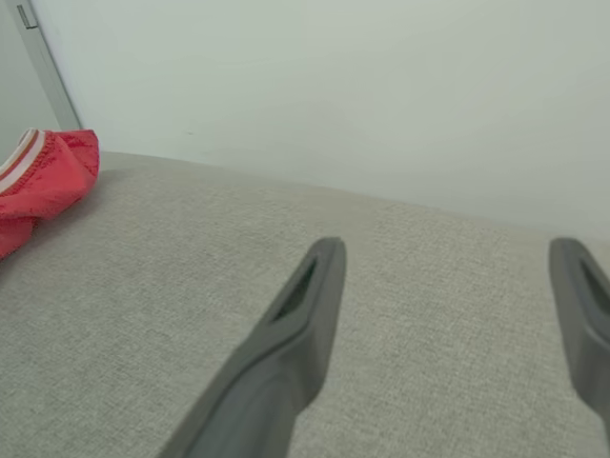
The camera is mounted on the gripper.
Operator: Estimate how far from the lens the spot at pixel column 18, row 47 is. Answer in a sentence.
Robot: Seen from the camera, the spot at pixel column 18, row 47 lies at a depth of 35.9 in.
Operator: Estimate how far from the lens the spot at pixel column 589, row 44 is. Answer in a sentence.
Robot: Seen from the camera, the spot at pixel column 589, row 44 lies at a depth of 16.3 in.
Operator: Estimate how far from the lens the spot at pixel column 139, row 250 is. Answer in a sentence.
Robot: Seen from the camera, the spot at pixel column 139, row 250 lies at a depth of 15.4 in.
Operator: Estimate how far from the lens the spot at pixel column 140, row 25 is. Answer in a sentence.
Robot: Seen from the camera, the spot at pixel column 140, row 25 lies at a depth of 30.6 in.
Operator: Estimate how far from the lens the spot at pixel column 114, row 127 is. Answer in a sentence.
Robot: Seen from the camera, the spot at pixel column 114, row 127 lies at a depth of 37.3 in.
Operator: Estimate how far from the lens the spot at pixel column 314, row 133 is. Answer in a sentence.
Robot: Seen from the camera, the spot at pixel column 314, row 133 lies at a depth of 26.5 in.
